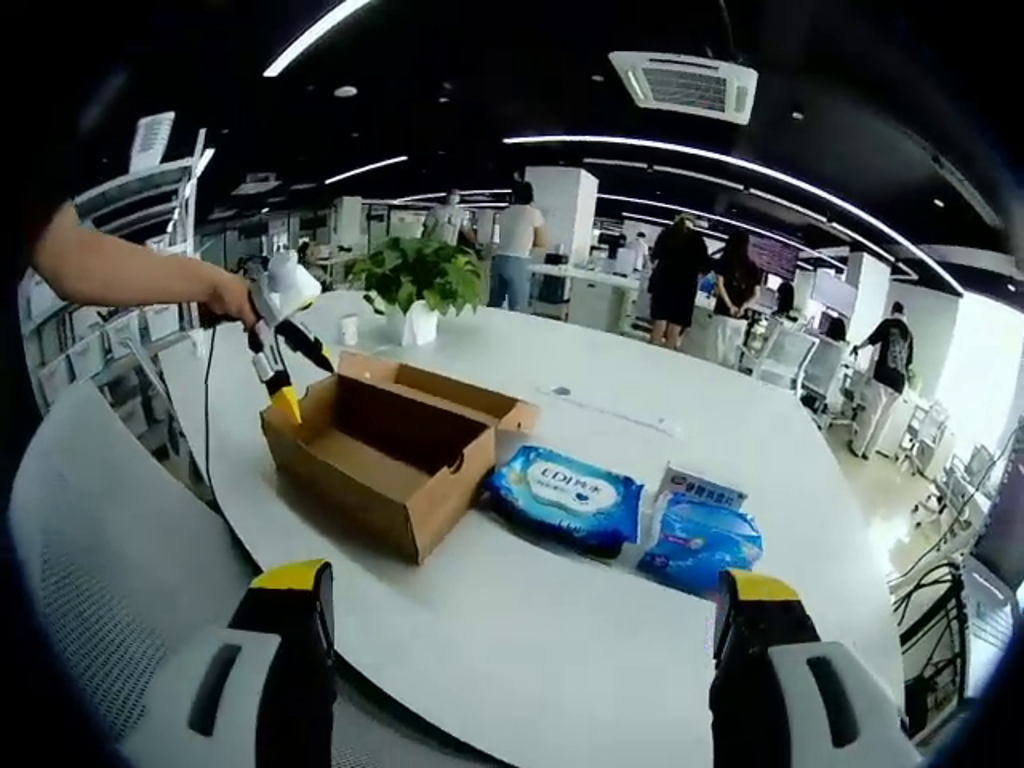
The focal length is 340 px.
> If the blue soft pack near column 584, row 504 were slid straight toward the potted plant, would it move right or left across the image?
Left
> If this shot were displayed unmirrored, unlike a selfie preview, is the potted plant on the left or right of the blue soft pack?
Left
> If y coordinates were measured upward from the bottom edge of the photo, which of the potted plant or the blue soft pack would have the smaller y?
The blue soft pack
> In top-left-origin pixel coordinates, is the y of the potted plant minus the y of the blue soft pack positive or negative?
Negative
